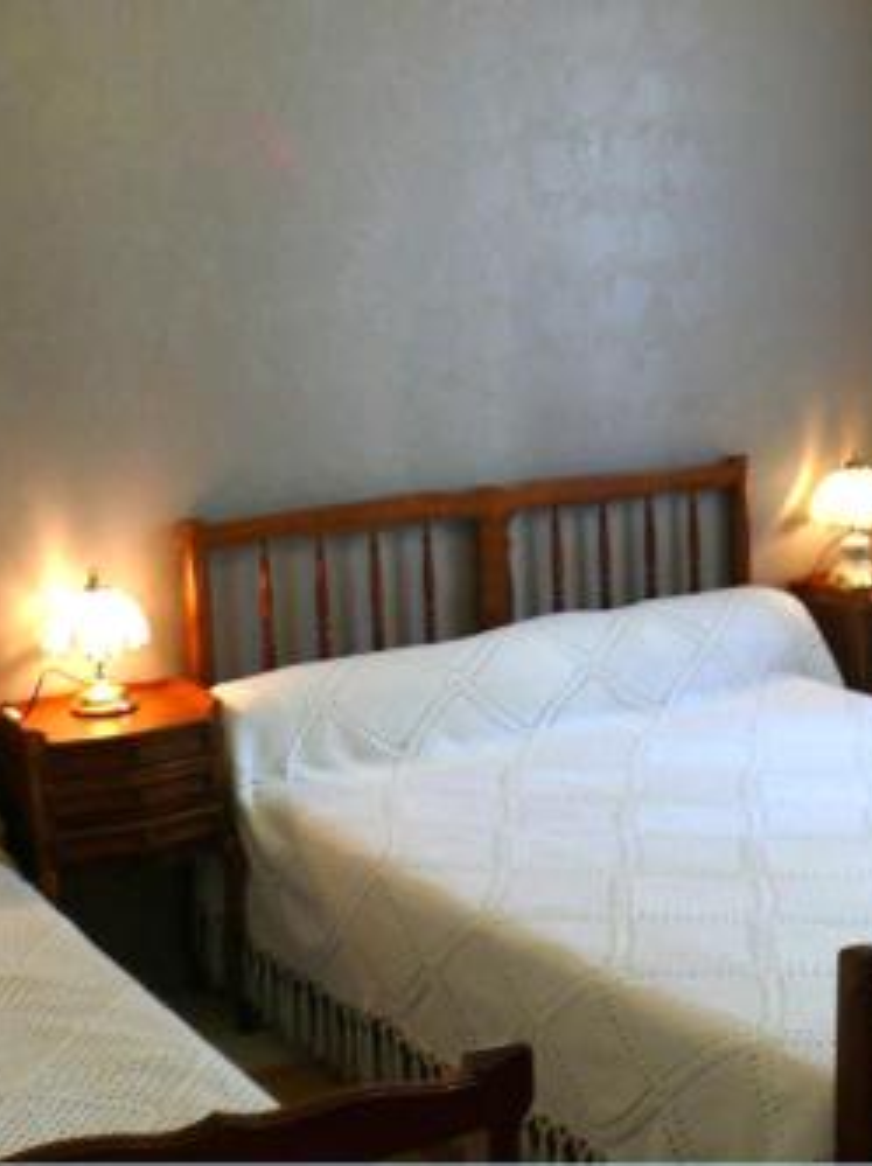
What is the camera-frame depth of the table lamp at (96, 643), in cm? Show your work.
Opposite edges: (95, 570), (95, 717)
Real size across the line of sight ≈ 27.8 cm
Size in pixels = 717 - 570 = 147 px
Focal length ≈ 1750 px
Depth = focal length * real size / size in pixels = 1750 * 27.8 / 147 = 331.0 cm
